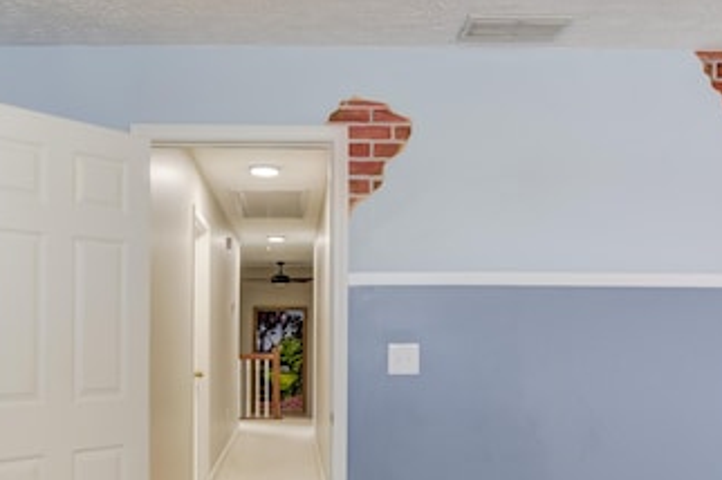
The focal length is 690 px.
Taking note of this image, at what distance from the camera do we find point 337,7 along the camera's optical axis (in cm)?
254

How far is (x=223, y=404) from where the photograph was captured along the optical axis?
22.1 feet

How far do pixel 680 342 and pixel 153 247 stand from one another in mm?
2376

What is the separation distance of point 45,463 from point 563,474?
6.41ft

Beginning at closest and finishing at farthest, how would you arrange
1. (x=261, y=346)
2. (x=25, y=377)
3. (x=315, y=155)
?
(x=25, y=377) → (x=315, y=155) → (x=261, y=346)

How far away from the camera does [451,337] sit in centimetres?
275

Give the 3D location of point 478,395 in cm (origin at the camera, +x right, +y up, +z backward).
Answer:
(47, -63, -272)

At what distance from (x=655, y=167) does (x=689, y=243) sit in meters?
0.33

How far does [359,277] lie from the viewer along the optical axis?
9.04ft

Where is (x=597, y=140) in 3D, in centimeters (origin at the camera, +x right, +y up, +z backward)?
(94, 39, -288)

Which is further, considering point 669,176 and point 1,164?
point 669,176

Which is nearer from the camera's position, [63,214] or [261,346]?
[63,214]

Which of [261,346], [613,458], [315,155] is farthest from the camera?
[261,346]

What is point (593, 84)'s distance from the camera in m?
2.91

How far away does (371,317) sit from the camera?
274 centimetres

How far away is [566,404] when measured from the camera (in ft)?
8.96

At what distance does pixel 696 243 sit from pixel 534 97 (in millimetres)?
872

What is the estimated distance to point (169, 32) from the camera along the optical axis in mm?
2716

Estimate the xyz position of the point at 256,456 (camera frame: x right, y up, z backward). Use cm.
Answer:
(-104, -216, -663)

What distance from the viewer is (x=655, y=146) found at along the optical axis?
2887 mm

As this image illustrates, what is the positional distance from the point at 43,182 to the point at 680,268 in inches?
95.9

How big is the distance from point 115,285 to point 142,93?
79cm
